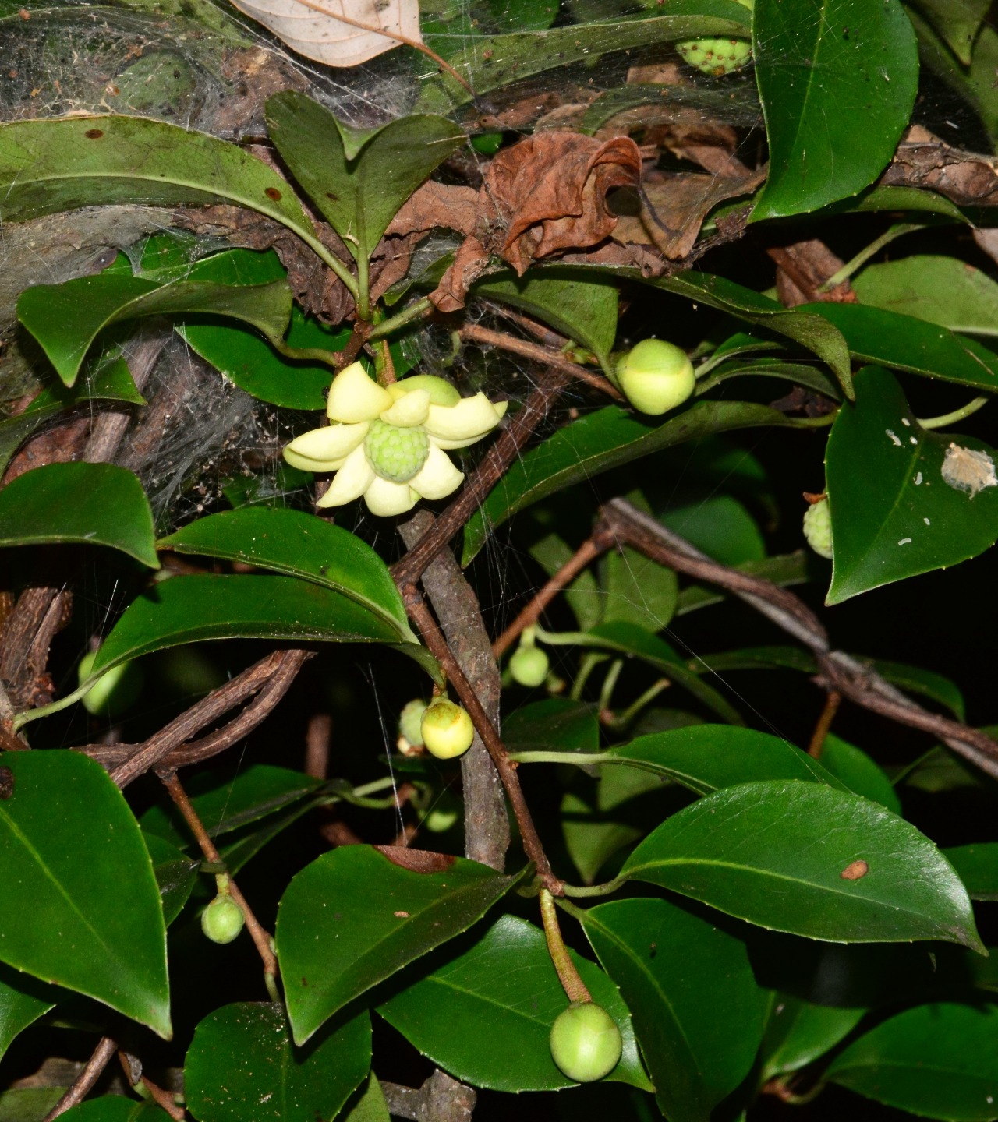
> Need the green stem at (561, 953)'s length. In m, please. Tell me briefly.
Taking its longest dimension, the green stem at (561, 953) measures about 0.013 m.
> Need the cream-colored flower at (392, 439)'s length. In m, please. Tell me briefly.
Taking its longest dimension, the cream-colored flower at (392, 439) measures about 0.023 m.
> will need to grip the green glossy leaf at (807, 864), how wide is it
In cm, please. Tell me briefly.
The width of the green glossy leaf at (807, 864) is 1.5 cm.
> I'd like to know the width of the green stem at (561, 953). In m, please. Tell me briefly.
The width of the green stem at (561, 953) is 0.002 m.
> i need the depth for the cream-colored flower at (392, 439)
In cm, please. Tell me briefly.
The cream-colored flower at (392, 439) appears at a camera distance of 16.7 cm.
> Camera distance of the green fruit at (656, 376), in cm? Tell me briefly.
The green fruit at (656, 376) sits 17.3 cm from the camera.
